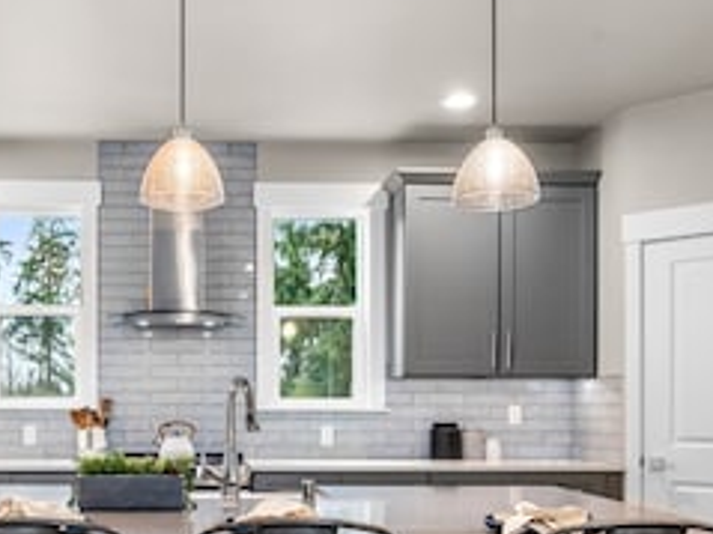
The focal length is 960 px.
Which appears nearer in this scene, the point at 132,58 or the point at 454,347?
the point at 132,58

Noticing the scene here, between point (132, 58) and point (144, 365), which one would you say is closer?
point (132, 58)

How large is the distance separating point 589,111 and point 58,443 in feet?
10.9

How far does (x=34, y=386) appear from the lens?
517cm

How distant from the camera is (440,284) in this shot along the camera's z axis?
17.2 feet

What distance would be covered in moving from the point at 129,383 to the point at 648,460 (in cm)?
272

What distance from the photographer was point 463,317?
207 inches

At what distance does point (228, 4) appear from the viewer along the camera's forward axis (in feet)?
12.2

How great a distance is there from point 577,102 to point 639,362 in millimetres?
1337

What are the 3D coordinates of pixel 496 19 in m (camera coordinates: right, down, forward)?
(0.51, -0.94, 4.02)

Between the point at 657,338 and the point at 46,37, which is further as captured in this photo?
the point at 657,338

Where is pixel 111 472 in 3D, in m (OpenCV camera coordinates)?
(-0.70, 0.59, 2.63)

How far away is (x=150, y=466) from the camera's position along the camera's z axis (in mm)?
2668

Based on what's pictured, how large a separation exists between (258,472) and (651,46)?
8.50ft

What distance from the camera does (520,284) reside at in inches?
210

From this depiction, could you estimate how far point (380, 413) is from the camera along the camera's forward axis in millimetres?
5441

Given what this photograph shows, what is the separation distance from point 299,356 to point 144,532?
3.30 meters

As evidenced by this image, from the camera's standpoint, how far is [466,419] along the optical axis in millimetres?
5493

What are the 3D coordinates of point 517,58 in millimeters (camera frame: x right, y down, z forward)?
(660, -875, 4460)

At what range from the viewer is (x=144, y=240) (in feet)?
17.4

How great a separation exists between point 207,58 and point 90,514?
7.49 feet
